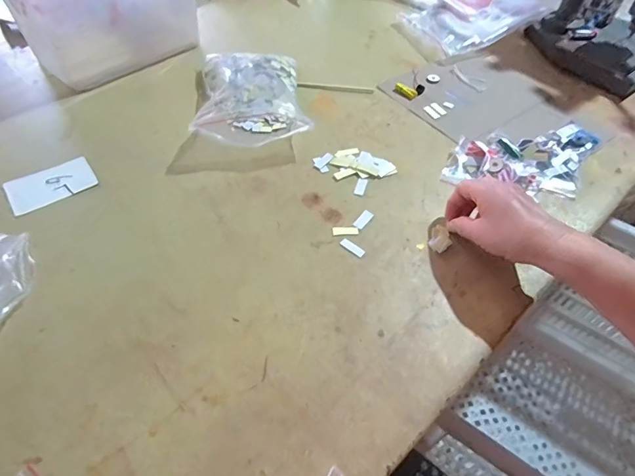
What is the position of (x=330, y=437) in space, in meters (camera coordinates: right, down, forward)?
(0.011, 0.160, 0.331)

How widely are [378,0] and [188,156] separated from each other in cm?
54.9

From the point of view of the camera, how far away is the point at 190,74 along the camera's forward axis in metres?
0.628

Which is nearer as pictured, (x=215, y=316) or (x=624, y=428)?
(x=215, y=316)

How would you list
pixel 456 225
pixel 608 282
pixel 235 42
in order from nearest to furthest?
pixel 608 282 → pixel 456 225 → pixel 235 42

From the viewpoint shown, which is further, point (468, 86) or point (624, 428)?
point (624, 428)

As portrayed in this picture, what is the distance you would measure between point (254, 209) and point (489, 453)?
0.360m

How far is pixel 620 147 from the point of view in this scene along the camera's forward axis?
0.574 metres

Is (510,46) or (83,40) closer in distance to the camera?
(83,40)

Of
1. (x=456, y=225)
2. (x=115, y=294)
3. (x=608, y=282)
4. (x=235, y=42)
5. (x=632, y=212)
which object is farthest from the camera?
(x=632, y=212)

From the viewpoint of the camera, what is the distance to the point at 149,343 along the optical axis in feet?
1.218

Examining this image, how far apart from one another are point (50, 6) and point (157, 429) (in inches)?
19.45

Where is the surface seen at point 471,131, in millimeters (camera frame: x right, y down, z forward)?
(224, -155, 601)

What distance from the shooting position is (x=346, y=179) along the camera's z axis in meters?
0.513

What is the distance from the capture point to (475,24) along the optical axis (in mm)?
743

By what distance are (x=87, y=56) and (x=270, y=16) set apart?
354 mm

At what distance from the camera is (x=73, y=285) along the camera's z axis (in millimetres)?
400

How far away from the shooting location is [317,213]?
0.477 m

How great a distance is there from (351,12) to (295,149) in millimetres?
423

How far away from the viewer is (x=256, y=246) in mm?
448

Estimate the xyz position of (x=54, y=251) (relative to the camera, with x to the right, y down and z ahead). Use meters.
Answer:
(-0.269, 0.014, 0.421)

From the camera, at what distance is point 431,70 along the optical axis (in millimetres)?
673

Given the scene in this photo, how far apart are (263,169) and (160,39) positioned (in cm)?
30.6
